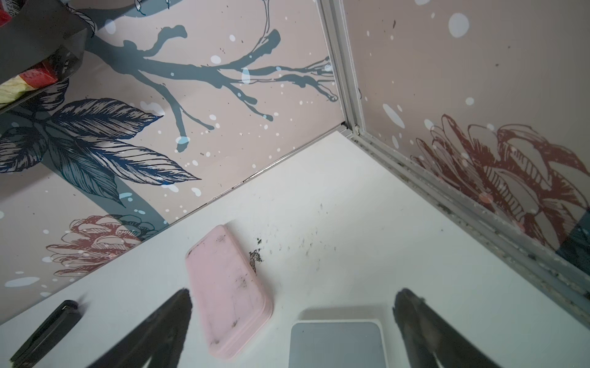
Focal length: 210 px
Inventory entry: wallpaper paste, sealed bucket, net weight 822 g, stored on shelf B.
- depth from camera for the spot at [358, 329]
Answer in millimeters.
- The spot at [358, 329] sits about 219 millimeters away.
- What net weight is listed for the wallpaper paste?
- The listed net weight is 822 g.
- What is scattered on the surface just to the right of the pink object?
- Small dark specks and crumbs
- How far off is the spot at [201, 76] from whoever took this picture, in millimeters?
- It's 434 millimeters away.
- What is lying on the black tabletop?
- The tabletop is white, not black, and a pink object, a black object and a grey object with a pale rim are on it.
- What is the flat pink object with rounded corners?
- It looks like a flat plastic case with some dark smudges on it.
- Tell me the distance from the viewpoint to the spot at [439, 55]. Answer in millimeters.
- It's 263 millimeters away.
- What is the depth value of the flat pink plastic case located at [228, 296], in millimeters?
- Around 293 millimeters.
